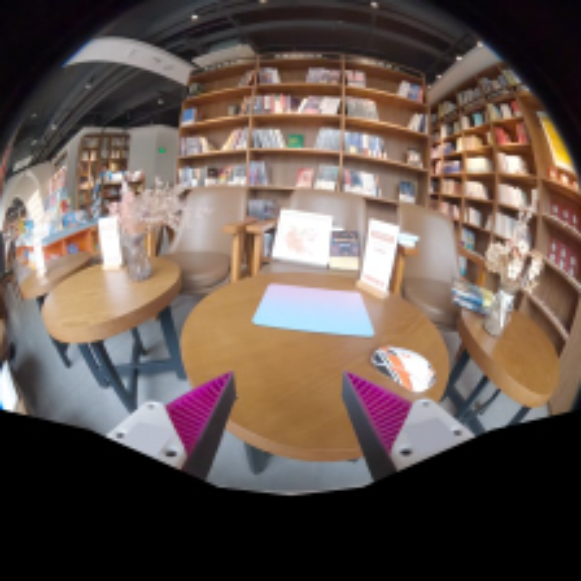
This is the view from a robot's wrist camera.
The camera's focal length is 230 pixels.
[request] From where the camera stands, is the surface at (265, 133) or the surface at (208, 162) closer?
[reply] The surface at (265, 133) is nearer.
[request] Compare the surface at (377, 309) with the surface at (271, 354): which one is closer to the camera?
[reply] I'd say the surface at (271, 354).
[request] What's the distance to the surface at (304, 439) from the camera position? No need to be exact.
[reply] 0.24 m.
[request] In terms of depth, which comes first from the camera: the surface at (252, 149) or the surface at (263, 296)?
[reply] Closer: the surface at (263, 296)
